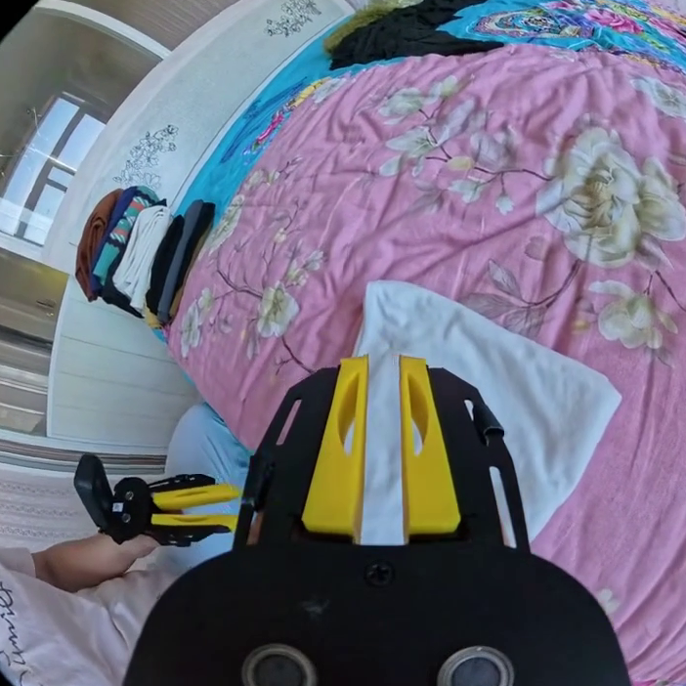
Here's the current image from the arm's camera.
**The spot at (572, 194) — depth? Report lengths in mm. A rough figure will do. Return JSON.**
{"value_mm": 218}

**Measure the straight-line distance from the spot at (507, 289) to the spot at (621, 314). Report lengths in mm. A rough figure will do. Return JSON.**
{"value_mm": 117}

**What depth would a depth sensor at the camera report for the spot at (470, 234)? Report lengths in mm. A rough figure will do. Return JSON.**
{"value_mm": 283}

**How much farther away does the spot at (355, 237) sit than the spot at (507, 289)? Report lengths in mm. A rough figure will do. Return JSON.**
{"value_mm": 134}

